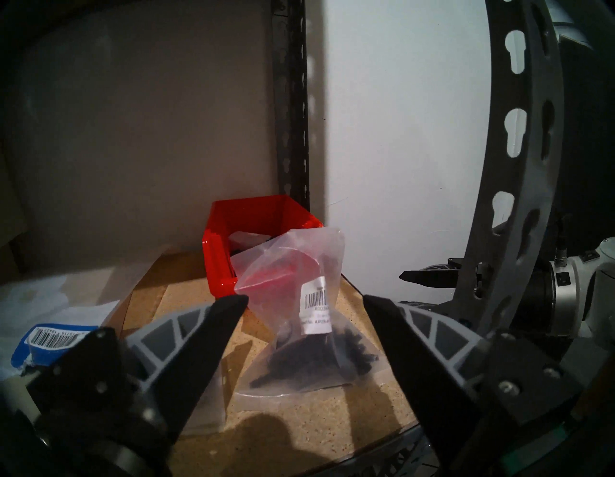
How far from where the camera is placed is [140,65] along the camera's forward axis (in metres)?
0.25

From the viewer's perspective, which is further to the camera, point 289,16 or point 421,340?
point 289,16

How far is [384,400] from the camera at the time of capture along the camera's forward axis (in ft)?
0.43

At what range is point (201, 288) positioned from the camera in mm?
248

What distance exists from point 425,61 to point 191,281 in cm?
53.4

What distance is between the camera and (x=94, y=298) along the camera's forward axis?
0.15 m

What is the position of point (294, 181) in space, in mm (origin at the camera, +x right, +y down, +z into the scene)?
(-16, -86, 359)

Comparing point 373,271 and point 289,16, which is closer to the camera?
point 289,16

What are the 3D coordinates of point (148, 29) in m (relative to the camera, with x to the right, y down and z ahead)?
(-0.203, -0.268, 0.229)

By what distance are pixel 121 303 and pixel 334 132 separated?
363mm

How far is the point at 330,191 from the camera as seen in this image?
0.41 m

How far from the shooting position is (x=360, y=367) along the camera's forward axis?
0.15m

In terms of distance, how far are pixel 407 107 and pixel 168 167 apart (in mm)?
416

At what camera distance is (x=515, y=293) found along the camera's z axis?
0.09 metres

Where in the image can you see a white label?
(315, 309)

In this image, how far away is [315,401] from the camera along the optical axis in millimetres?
132

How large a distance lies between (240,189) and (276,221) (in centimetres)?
7.7

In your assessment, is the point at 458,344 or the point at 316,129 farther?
the point at 316,129
